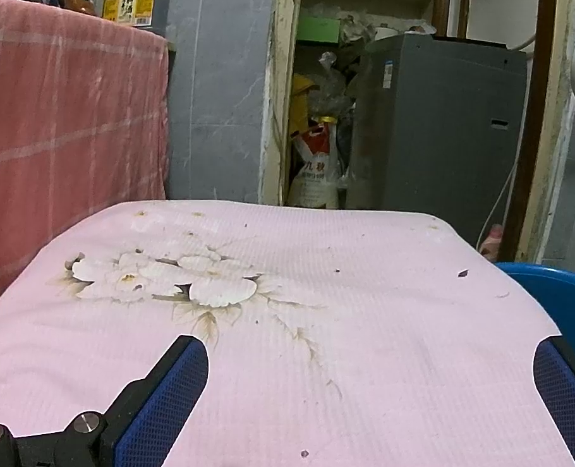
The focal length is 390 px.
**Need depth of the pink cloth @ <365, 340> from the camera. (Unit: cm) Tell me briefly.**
Somewhere near 22.9 centimeters.

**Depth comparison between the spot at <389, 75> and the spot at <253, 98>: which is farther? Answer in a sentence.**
The farther one is the spot at <389, 75>.

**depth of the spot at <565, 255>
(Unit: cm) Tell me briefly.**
90.1 centimeters or so.

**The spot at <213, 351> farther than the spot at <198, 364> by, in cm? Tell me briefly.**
Just about 11.4 centimeters.

